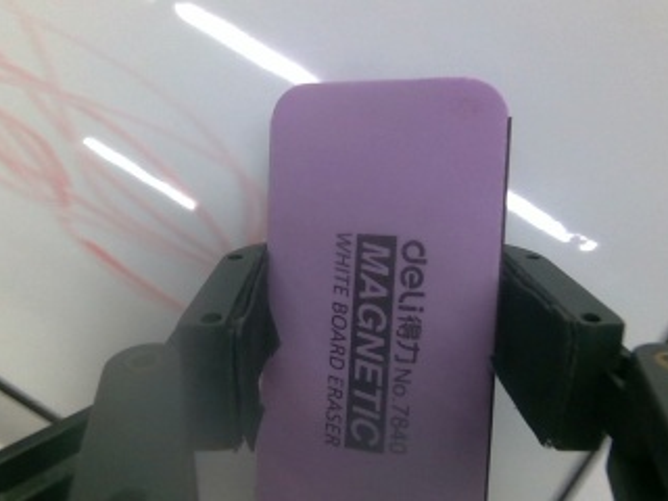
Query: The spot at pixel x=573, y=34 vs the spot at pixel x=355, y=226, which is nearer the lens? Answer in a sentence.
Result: The spot at pixel x=355, y=226 is closer to the camera.
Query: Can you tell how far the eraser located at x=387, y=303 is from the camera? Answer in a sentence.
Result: I'd estimate 0.084 meters.
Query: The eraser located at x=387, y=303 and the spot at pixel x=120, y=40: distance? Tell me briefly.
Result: Looks like 0.105 meters.
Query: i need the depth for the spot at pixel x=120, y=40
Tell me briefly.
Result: About 0.125 meters.
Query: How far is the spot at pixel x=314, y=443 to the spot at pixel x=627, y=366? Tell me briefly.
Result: About 0.056 meters.
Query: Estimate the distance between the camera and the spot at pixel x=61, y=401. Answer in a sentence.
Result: It's roughly 0.127 meters from the lens.
